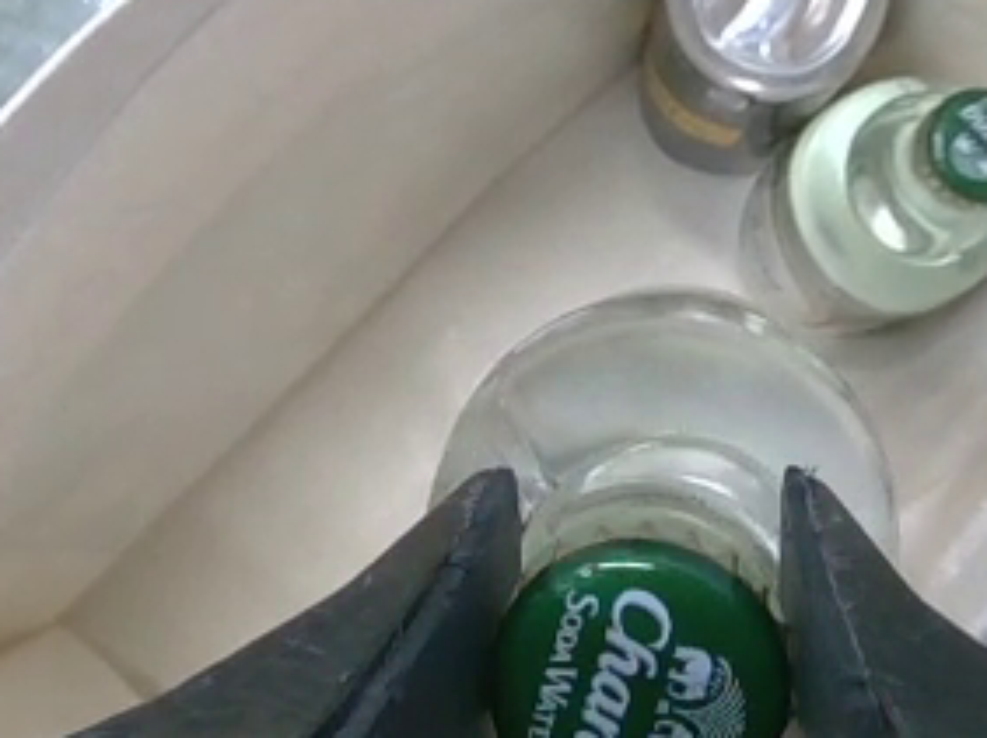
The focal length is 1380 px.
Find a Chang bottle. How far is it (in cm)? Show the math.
Location: (883, 215)
Edge pixels: (889, 82), (889, 320)
Span in pixels = 320 - 82 = 238 px
Physical span ≈ 6.5 cm
Distance = focal length · physical span / span in pixels = 1380 · 6.5 / 238 = 37.7 cm
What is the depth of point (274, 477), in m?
0.453
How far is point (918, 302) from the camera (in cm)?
38.0
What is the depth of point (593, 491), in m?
0.135
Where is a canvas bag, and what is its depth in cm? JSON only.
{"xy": [134, 389], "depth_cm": 34.6}
